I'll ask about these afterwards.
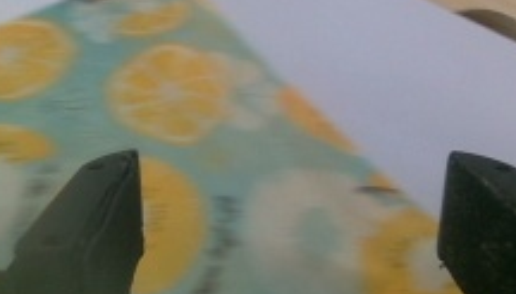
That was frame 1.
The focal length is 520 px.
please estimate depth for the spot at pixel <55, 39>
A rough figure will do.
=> 22 cm.
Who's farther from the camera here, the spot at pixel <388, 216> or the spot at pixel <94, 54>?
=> The spot at pixel <94, 54>.
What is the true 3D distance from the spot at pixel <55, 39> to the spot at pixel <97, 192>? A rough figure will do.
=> 16 cm.
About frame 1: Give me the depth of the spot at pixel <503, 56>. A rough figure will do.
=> 23 cm.
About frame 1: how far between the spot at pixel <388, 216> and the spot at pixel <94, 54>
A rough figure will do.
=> 14 cm.
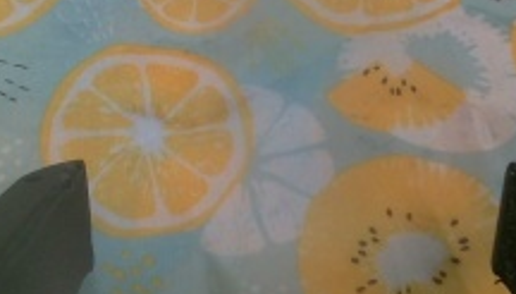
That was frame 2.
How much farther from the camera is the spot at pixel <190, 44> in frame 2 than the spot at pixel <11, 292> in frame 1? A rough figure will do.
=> 8 cm.
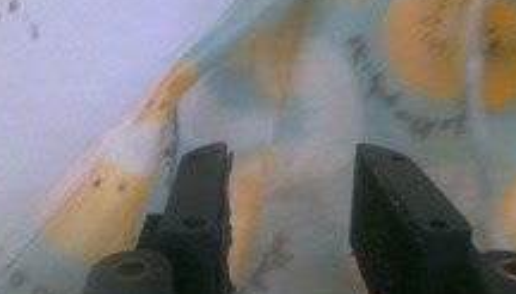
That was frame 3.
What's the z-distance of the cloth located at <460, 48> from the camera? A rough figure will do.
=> 14 cm.
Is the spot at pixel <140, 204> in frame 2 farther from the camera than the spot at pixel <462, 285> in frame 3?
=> Yes.
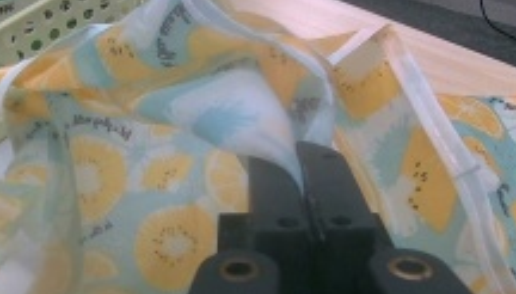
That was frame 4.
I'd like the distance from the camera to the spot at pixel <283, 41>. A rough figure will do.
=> 16 cm.
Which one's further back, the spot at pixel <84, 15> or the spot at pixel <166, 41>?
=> The spot at pixel <84, 15>.
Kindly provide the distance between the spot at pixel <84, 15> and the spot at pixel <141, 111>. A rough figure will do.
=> 24 cm.
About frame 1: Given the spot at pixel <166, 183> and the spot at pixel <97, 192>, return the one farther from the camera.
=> The spot at pixel <166, 183>.
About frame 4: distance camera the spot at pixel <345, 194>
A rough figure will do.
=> 9 cm.
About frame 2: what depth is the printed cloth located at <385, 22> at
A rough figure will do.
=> 14 cm.
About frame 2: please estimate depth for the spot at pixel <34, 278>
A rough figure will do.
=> 7 cm.
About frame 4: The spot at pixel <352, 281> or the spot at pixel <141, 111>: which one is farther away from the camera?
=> The spot at pixel <141, 111>.
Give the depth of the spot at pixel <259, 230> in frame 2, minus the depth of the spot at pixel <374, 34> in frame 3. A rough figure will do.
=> -2 cm.
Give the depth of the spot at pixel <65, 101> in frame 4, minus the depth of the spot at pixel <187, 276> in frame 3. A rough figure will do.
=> 10 cm.
